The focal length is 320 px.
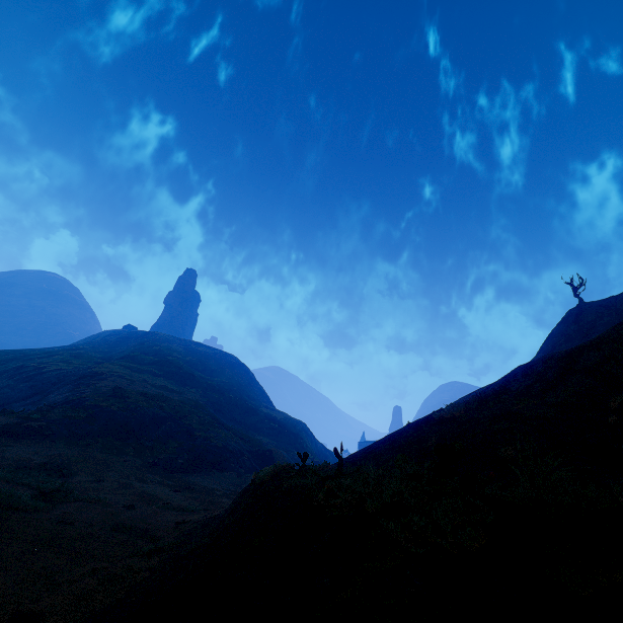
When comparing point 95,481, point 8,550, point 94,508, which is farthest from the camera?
point 95,481

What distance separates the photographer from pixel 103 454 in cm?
2228

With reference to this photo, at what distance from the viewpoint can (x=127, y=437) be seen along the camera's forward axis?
26833mm

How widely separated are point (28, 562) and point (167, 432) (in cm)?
2591

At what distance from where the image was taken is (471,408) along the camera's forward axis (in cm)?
877

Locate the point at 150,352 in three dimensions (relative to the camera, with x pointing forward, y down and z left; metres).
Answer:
(64.23, 7.96, 31.76)

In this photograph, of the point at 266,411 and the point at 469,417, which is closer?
the point at 469,417

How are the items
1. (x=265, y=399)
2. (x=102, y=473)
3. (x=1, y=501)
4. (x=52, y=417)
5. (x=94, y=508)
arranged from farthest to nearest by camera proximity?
(x=265, y=399), (x=52, y=417), (x=102, y=473), (x=94, y=508), (x=1, y=501)

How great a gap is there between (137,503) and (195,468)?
49.5 feet

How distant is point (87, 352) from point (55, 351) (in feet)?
17.2

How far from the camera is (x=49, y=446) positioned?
71.5ft

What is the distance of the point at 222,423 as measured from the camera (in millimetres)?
43008

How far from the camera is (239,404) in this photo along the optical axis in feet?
195

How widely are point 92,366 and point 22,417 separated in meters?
24.8

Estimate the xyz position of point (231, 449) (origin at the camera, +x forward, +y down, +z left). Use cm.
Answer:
(3381, 1425, 831)

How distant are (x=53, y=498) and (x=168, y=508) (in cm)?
424

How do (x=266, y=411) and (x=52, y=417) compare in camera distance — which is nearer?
(x=52, y=417)

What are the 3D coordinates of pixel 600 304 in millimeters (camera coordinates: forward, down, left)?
(29340, -653, -26344)

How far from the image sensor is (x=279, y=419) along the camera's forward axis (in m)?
62.1

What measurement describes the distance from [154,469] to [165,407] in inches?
453

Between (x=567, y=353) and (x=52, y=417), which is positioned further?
(x=52, y=417)

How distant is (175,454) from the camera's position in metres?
27.5

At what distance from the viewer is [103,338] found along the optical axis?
7651cm
